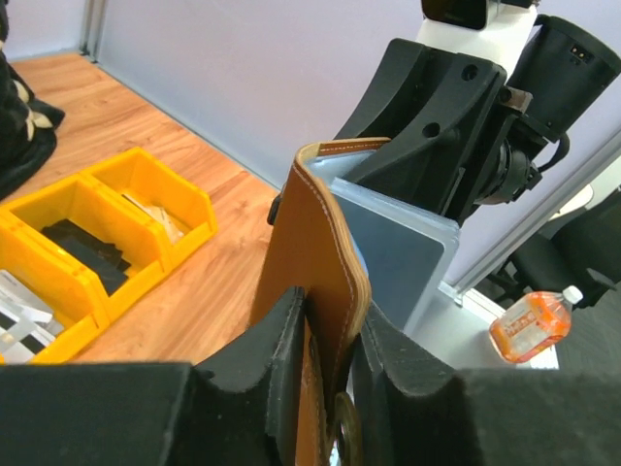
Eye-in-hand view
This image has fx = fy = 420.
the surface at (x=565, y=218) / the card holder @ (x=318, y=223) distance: 2.940 meters
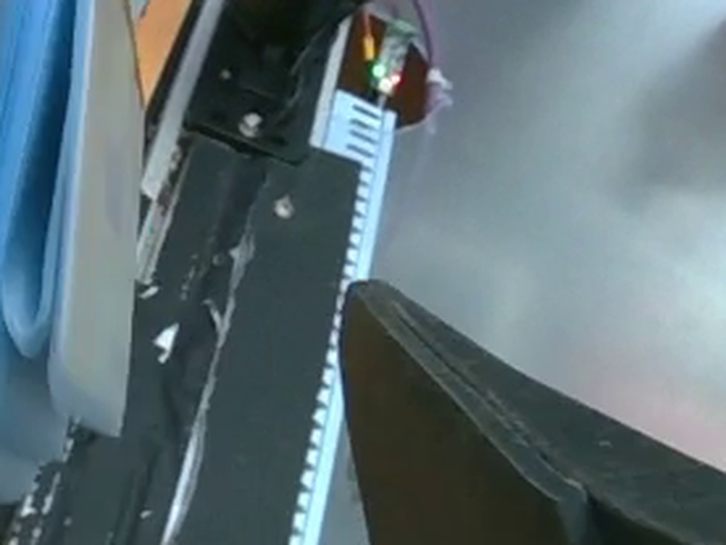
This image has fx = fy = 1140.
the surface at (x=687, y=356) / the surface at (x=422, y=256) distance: 0.163 meters
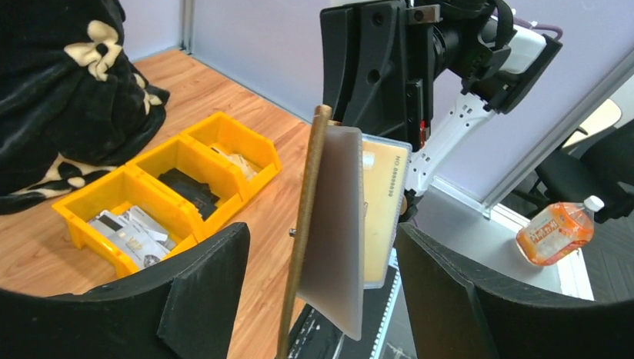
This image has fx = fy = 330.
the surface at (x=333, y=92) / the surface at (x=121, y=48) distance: 0.474 meters
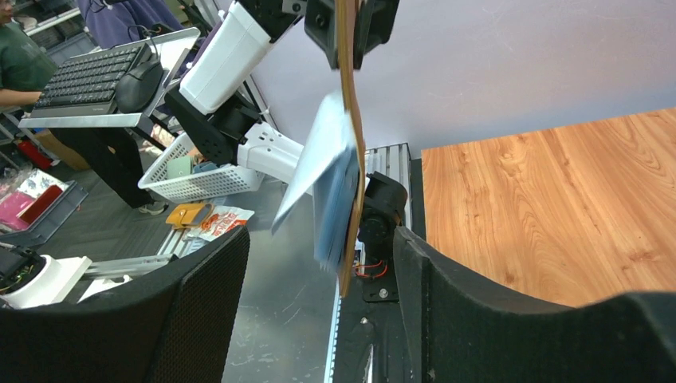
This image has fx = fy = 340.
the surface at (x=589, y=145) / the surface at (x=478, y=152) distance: 0.191 meters
